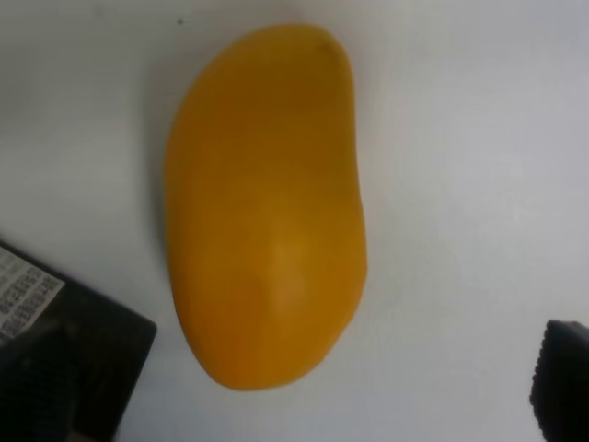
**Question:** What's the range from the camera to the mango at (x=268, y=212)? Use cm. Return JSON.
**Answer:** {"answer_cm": 15.7}

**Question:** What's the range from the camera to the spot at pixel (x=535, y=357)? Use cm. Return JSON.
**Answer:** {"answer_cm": 23.9}

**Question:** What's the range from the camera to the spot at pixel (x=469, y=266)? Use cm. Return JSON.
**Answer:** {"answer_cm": 22.4}

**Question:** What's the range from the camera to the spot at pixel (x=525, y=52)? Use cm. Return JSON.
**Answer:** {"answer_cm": 19.6}

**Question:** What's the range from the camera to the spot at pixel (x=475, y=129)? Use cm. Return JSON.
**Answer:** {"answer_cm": 20.5}

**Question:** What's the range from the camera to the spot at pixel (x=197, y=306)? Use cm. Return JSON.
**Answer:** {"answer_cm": 16.9}

